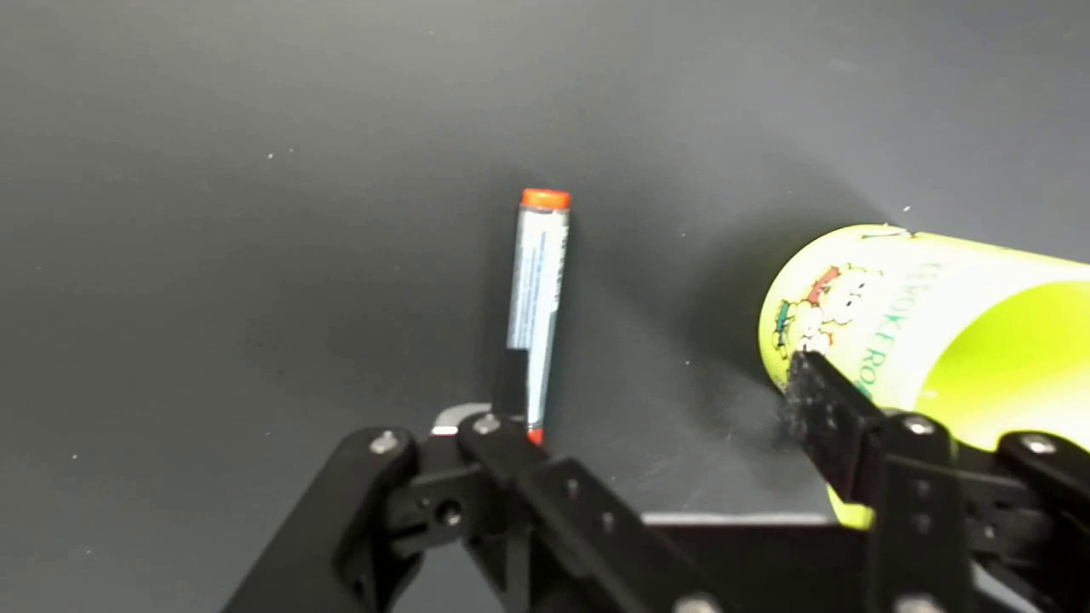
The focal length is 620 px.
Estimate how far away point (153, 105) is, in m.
0.22
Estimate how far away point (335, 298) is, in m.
0.25
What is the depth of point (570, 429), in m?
0.27
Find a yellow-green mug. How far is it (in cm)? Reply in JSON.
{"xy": [943, 317], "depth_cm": 15.9}
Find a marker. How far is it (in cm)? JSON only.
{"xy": [542, 209], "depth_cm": 23.3}
